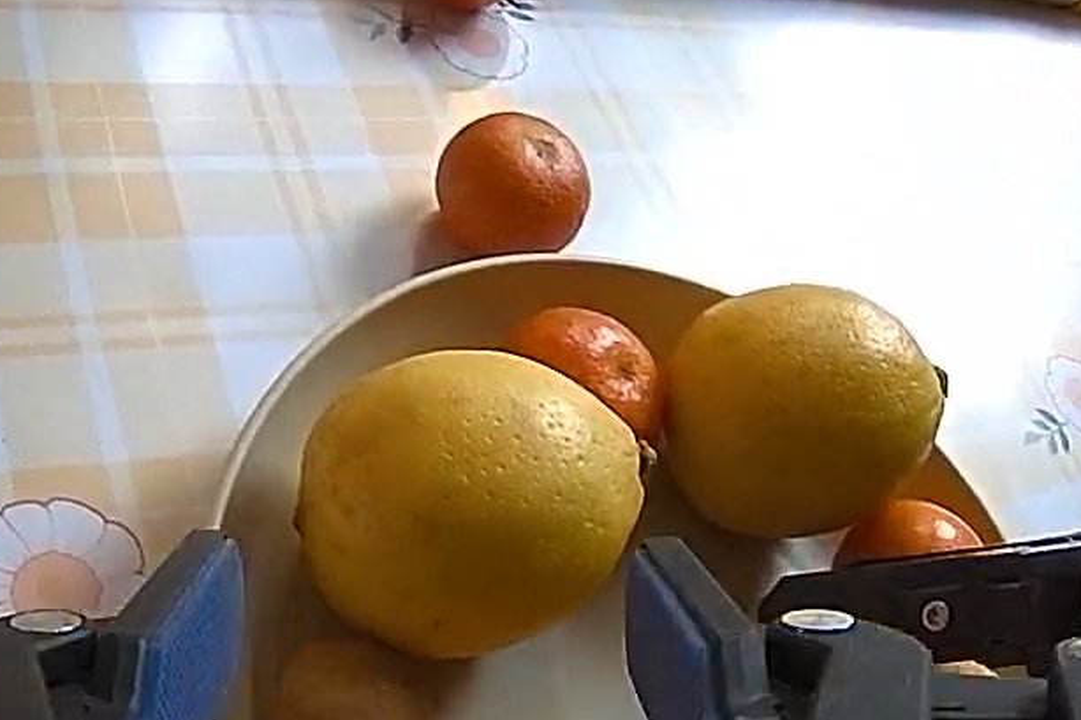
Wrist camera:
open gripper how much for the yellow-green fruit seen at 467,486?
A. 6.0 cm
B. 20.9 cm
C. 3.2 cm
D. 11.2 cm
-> A
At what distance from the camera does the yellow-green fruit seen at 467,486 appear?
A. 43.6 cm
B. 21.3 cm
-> B
